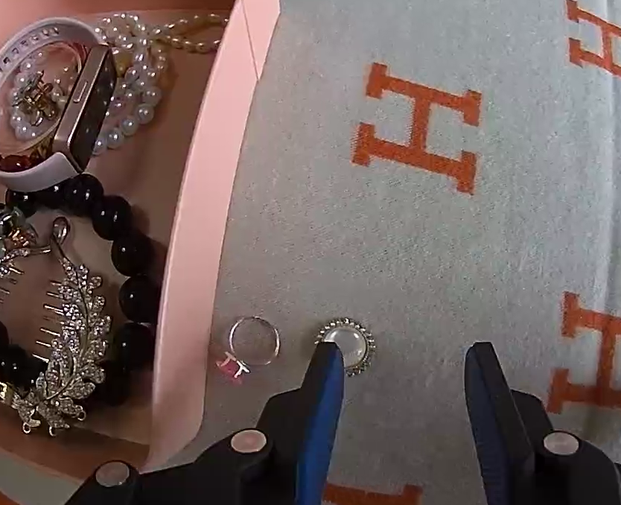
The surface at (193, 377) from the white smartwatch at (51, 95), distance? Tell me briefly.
It comes to 5.0 inches.
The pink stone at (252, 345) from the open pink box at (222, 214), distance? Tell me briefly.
It comes to 1.7 inches.
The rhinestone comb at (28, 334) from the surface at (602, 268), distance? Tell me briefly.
It comes to 8.5 inches.
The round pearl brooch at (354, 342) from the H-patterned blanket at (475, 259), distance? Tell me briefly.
It comes to 2.0 inches.
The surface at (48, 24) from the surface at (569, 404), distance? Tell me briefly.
It comes to 9.6 inches.
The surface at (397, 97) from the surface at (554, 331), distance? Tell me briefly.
It comes to 4.1 inches.
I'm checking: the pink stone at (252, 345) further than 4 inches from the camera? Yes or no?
Yes
